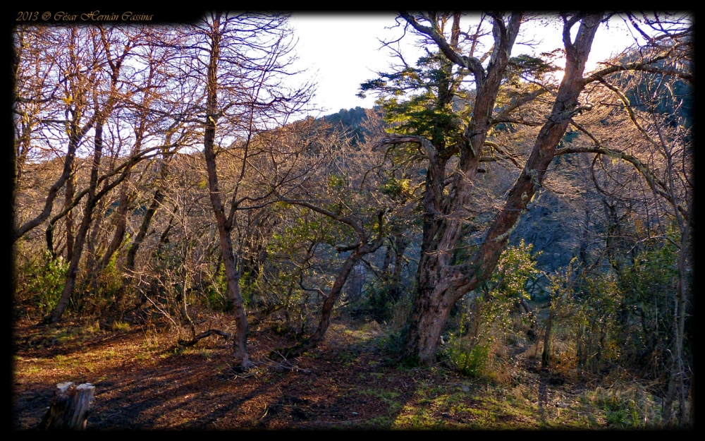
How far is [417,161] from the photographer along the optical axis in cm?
1098

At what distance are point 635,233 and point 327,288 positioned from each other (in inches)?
263

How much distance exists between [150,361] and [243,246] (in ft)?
11.1

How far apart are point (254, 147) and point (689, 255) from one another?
19.9 ft

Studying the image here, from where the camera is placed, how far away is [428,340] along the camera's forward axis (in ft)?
28.1

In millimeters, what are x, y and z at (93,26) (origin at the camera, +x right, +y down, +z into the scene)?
(-4006, -2998, 7129)

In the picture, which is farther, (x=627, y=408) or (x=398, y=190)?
(x=398, y=190)

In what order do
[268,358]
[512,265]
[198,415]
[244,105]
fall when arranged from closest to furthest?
[198,415] → [244,105] → [268,358] → [512,265]

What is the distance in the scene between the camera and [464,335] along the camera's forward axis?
10.6m

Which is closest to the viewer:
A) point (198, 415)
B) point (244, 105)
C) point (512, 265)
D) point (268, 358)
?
point (198, 415)

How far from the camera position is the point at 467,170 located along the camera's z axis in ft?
29.4

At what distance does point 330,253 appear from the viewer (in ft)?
32.4

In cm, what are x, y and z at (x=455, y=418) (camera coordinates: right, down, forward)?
(135, 260, 606)

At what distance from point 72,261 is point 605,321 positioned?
34.1 ft

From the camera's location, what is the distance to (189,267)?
882 centimetres

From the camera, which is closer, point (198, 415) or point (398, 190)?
point (198, 415)

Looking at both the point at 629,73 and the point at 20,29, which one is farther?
the point at 629,73

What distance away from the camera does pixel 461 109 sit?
1202 centimetres

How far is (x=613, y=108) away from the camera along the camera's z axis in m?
8.27

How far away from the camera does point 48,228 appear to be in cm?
1013

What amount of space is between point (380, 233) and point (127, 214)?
595cm

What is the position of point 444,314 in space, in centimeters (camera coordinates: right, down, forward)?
(169, 172, 848)

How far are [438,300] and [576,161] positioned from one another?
300 inches
